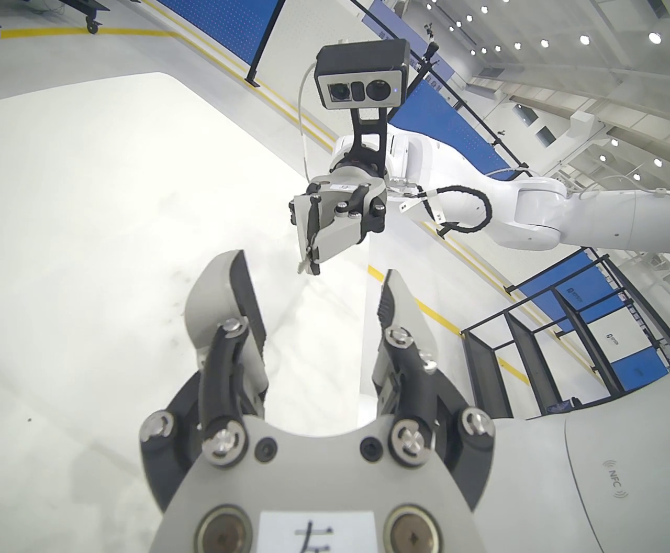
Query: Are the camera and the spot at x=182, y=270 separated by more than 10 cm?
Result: Yes
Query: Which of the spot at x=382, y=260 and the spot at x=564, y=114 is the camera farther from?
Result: The spot at x=564, y=114
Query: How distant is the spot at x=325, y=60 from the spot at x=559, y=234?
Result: About 39.7 cm
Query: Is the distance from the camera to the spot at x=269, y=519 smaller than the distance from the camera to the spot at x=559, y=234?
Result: Yes
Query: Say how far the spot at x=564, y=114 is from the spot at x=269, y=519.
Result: About 703.1 cm
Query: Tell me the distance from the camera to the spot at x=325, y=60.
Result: About 17.5 cm
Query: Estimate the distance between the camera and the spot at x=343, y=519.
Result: About 5.0 cm
